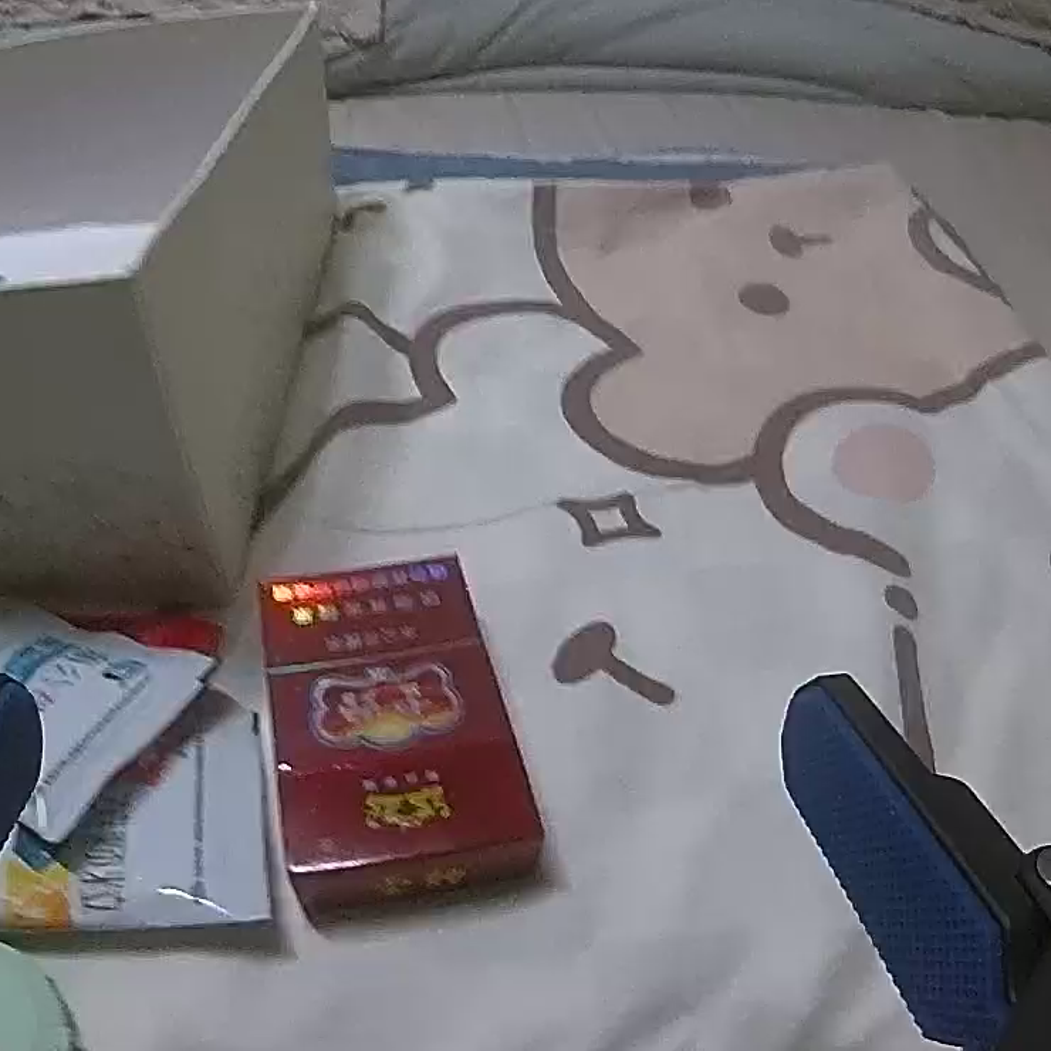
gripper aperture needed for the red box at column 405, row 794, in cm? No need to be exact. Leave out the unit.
5

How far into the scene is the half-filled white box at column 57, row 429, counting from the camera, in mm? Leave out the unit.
214

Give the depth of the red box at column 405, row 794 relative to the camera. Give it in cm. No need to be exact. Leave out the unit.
18

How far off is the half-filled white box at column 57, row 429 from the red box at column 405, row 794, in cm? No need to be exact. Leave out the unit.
13

